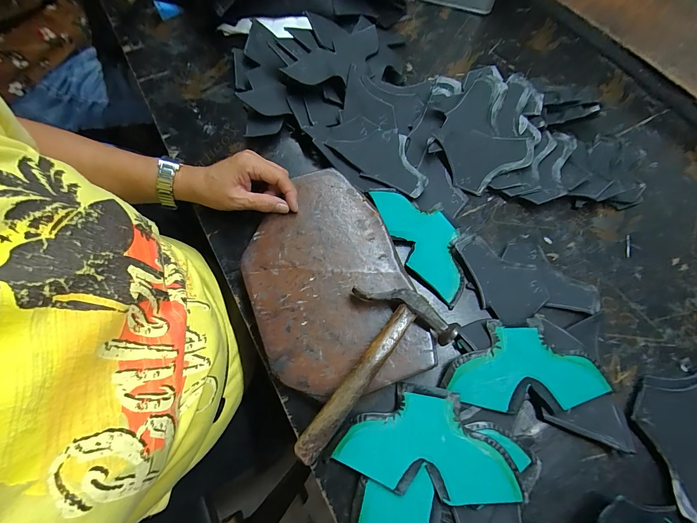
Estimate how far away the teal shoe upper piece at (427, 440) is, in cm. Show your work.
Edge pixels: (334, 449), (522, 500)
Physical size ≈ 18.6 cm
Size in pixels = sqrt((522 - 334)^2 + (500 - 449)^2) = 195 px
Focal length ≈ 300 px
Depth = focal length * physical size / size in pixels = 300 * 18.6 / 195 = 28.6 cm
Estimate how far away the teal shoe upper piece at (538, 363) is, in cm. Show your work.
Edge pixels: (453, 365), (611, 387)
Physical size ≈ 16.5 cm
Size in pixels = sqrt((611 - 453)^2 + (387 - 365)^2) = 160 px
Depth = focal length * physical size / size in pixels = 300 * 16.5 / 160 = 30.9 cm
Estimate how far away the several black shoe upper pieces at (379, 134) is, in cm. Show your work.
Edge pixels: (352, 66), (415, 198)
Physical size ≈ 20.6 cm
Size in pixels = sqrt((415 - 352)^2 + (198 - 66)^2) = 146 px
Depth = focal length * physical size / size in pixels = 300 * 20.6 / 146 = 42.3 cm
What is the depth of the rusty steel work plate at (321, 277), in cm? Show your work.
Edge pixels: (295, 177), (372, 391)
Physical size ≈ 26.0 cm
Size in pixels = sqrt((372 - 295)^2 + (391 - 177)^2) = 227 px
Depth = focal length * physical size / size in pixels = 300 * 26.0 / 227 = 34.4 cm
